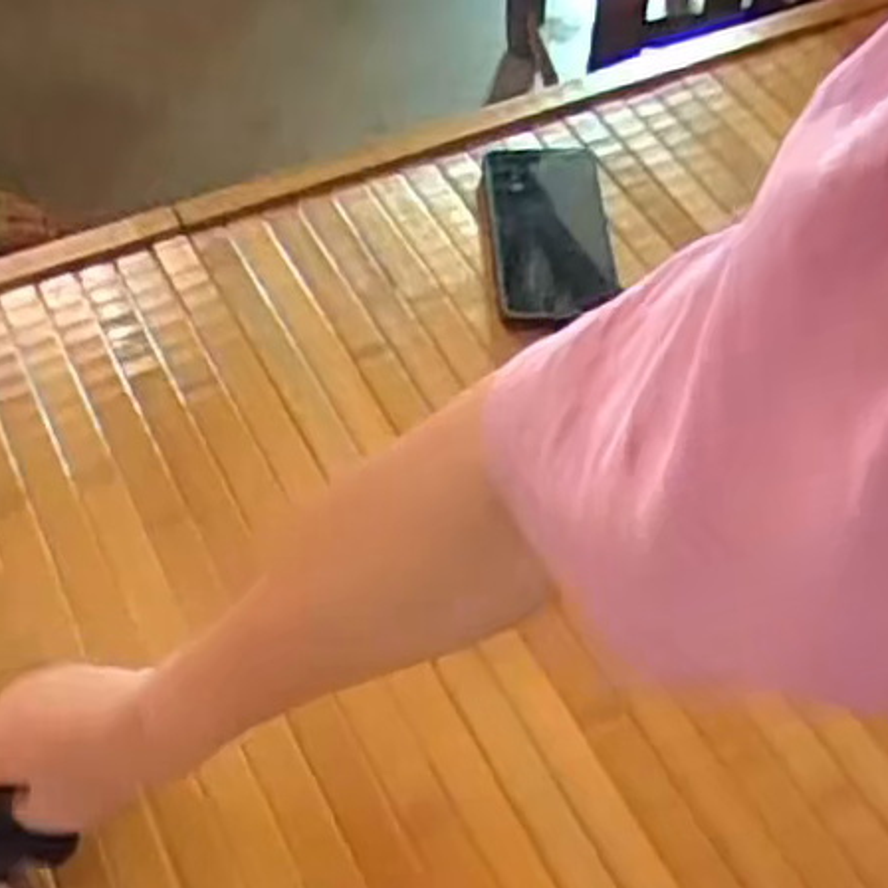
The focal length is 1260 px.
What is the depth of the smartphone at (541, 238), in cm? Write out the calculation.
Edges: (551, 147), (551, 330)
True size across the view ≈ 12.5 cm
Size in pixels = 330 - 147 = 183 px
Depth = focal length · true size / size in pixels = 1260 · 12.5 / 183 = 86.1 cm
